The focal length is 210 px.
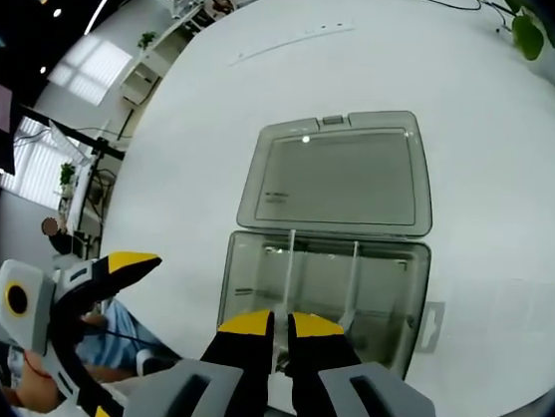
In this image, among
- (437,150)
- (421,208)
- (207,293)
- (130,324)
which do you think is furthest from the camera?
(130,324)

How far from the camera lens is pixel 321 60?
266 millimetres

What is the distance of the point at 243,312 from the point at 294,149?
172 millimetres

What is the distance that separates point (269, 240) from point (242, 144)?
0.490 ft

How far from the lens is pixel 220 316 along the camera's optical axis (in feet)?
0.551

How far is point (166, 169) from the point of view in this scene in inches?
14.73

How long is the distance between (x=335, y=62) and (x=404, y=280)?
0.980ft

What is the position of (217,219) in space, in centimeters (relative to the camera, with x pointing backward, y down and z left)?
(-26.4, 1.4, 7.7)

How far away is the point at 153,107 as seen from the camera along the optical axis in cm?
58.2

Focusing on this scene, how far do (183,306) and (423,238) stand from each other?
30.2 cm

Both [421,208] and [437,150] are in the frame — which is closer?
[421,208]

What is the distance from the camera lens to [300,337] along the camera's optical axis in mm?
76

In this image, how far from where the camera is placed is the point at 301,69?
0.914ft

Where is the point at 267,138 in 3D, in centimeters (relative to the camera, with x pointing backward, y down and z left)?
(-22.2, -7.7, 1.1)

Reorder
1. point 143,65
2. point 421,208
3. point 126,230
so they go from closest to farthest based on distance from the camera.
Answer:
point 421,208 → point 126,230 → point 143,65

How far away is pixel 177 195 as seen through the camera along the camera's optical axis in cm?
32.7

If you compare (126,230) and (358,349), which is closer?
(358,349)

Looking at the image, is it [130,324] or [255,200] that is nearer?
[255,200]

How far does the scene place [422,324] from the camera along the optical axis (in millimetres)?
97

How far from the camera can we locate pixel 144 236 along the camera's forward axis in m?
0.353

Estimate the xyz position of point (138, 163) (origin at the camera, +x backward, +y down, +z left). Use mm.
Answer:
(-483, -130, 386)

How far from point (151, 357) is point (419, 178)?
951 millimetres

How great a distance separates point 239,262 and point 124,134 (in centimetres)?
482.9
